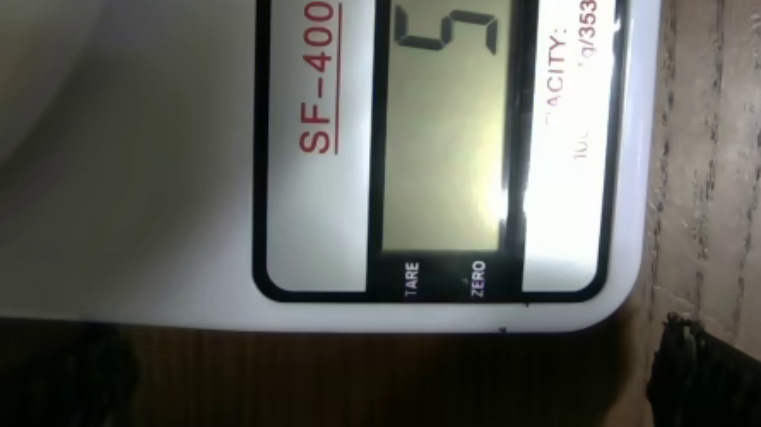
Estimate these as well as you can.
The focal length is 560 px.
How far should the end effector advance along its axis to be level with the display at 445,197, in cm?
0.6

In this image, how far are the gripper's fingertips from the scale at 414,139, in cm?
3.8

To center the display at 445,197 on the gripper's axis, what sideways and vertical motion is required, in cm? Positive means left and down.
[-0.9, -2.8]

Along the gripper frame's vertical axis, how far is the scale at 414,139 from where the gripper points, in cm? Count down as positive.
-3.7

